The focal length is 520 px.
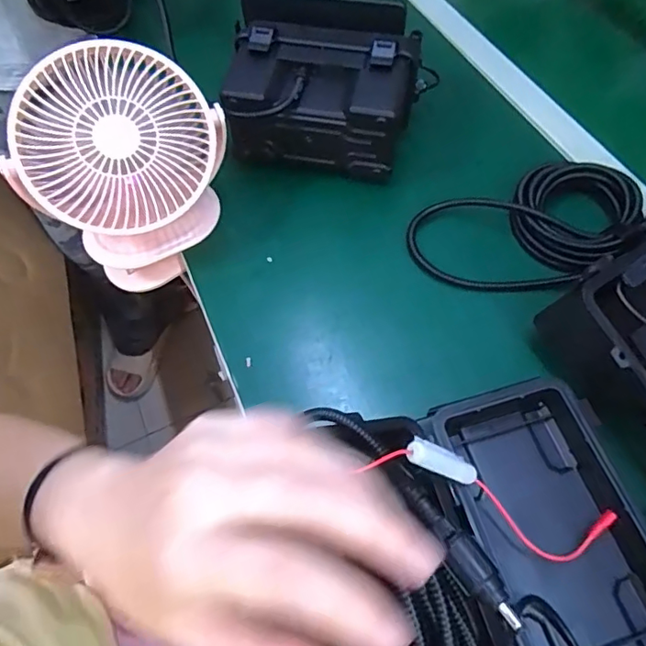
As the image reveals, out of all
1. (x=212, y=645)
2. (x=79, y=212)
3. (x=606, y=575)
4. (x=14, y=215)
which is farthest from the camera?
(x=14, y=215)

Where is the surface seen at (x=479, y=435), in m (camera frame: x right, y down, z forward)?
(0.108, 0.076, 0.371)

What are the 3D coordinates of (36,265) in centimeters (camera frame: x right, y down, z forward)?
(-44.8, -9.2, 81.7)

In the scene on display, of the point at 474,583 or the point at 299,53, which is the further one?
the point at 299,53

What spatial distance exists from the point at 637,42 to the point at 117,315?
41.95 inches

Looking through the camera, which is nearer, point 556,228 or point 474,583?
point 474,583

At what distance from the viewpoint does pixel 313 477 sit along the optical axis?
0.646ft

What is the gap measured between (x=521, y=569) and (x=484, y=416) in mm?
94

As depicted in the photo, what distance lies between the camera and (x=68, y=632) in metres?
0.395

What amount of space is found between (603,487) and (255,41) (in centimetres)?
45.1

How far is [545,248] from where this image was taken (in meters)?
0.466

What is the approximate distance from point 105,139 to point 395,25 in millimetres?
288

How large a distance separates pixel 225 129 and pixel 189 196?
6.7 cm

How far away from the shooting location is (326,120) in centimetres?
45.0

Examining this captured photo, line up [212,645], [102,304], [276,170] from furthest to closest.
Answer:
[102,304] → [276,170] → [212,645]

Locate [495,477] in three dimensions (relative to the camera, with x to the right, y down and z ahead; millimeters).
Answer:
(116, 102, 362)

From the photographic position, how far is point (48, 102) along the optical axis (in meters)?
0.387

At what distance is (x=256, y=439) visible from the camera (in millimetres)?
216

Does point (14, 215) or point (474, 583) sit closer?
point (474, 583)

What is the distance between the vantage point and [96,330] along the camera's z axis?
3.619 feet

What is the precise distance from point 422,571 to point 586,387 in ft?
0.944

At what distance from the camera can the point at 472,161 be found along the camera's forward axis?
538 millimetres

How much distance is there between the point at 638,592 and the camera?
1.086ft
